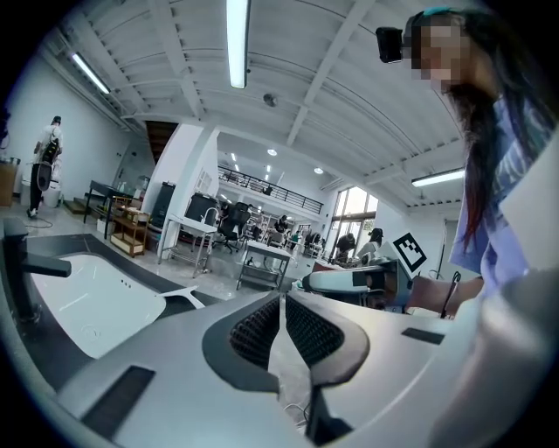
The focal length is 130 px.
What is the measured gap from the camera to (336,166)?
2.504 meters

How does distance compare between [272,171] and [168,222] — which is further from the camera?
[272,171]

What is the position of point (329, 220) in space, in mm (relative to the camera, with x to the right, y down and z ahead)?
(1940, -197, 5159)

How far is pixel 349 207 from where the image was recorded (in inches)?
211.72

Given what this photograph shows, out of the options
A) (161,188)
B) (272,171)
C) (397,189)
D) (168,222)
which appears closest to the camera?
(168,222)

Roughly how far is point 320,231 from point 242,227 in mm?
3289

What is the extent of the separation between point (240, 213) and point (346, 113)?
2.638 m

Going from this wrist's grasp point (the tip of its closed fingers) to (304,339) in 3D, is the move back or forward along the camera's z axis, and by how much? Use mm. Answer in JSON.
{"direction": "back", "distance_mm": 23}

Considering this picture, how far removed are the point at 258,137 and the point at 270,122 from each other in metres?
0.374

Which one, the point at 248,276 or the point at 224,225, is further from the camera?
the point at 224,225

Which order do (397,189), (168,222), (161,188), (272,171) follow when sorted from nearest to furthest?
(168,222) → (161,188) → (397,189) → (272,171)

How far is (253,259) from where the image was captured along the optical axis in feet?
7.172

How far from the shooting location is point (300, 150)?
7.730 feet

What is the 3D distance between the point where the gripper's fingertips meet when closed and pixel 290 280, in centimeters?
260.8

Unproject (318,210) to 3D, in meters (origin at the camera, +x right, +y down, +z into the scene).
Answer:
(1.440, -0.604, 5.063)

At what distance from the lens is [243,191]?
481.6 centimetres

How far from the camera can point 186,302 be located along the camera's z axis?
1.107 ft

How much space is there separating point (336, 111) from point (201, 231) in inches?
104.21

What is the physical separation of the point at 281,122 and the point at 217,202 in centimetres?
199.2

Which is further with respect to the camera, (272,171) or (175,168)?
(272,171)

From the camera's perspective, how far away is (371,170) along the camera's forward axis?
237.5cm

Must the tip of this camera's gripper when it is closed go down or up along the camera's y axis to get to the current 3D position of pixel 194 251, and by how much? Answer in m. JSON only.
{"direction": "down", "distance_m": 0.409}

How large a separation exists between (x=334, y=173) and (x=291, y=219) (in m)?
2.653

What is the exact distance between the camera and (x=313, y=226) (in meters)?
5.116

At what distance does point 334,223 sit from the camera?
5.193 m

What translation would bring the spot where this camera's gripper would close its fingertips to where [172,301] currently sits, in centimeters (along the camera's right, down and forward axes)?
(-34.8, 18.3, 19.9)

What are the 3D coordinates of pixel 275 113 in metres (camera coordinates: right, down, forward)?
(-0.101, -1.877, 1.813)
